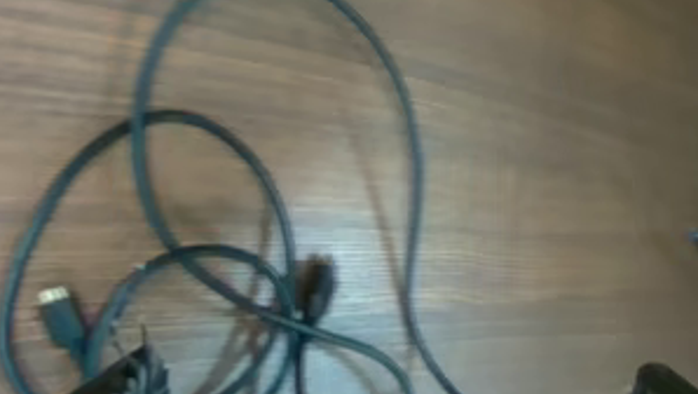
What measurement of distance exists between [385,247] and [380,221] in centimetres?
1.6

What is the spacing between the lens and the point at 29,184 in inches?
13.64

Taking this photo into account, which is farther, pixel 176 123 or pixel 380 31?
pixel 380 31

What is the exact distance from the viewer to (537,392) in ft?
1.896

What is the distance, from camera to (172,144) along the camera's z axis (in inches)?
15.29

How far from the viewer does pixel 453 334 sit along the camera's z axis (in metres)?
0.518

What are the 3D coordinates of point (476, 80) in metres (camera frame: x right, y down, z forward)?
(0.092, -0.083, 0.534)

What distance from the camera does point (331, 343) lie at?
0.444 metres

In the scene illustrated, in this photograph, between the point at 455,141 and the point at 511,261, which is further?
the point at 511,261

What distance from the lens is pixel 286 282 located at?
430mm

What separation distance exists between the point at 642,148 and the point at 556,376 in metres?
0.229

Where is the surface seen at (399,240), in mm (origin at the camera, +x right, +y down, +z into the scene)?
(33, 27, 488)

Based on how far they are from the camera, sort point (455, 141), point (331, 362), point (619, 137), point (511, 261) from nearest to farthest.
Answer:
1. point (331, 362)
2. point (455, 141)
3. point (511, 261)
4. point (619, 137)

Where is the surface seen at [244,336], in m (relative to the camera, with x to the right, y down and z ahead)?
(-0.054, 0.073, 0.417)

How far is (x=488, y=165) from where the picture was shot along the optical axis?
0.541m

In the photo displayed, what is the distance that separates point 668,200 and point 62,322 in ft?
1.846

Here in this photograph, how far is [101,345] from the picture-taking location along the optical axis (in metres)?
0.364

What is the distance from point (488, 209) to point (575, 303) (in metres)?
0.131

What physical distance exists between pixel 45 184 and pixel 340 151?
16.9cm

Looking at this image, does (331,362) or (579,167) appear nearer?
(331,362)

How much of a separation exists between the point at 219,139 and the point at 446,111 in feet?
0.577

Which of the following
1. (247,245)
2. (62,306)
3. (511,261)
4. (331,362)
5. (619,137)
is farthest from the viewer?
(619,137)

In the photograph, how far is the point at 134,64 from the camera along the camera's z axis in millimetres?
375
